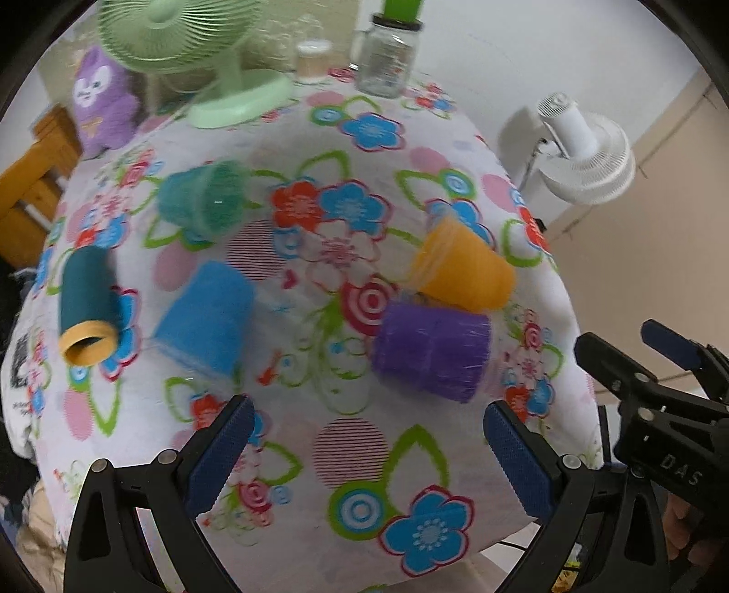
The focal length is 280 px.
Judging by the image, how wide do you think the purple cup is? In meters, please. A rough figure will do. Digits only. 0.07
Now find how far the small jar at pixel (378, 77) is from the purple cup at pixel (436, 351). In meters, please. A rough figure will do. Digits only. 0.40
In terms of depth, which comes first from the camera: the small jar at pixel (378, 77) or the purple cup? purple cup
